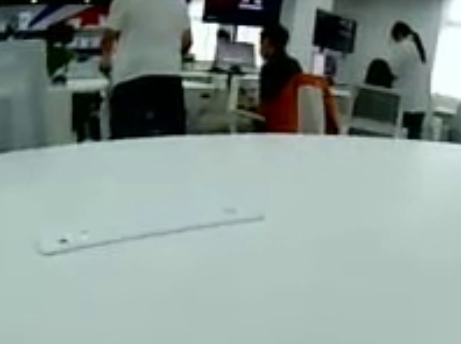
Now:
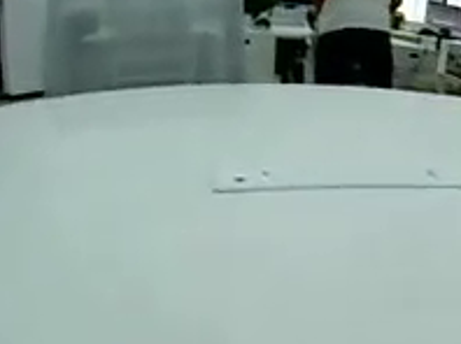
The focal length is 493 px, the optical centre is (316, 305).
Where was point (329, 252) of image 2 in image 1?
[151, 290]
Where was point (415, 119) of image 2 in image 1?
[211, 161]
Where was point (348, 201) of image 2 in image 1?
[160, 244]
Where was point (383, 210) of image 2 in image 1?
[191, 248]
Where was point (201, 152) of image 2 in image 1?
[23, 217]
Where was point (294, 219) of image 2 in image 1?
[116, 267]
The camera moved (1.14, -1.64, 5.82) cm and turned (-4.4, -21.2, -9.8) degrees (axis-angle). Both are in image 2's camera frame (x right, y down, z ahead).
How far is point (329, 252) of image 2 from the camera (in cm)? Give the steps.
Match in image 1: (151, 290)
Lens distortion: too large to triangulate
Estimated depth ≈ 37.3 cm
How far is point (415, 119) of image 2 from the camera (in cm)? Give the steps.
Match in image 1: (211, 161)
Lens distortion: too large to triangulate
Estimated depth ≈ 75.7 cm
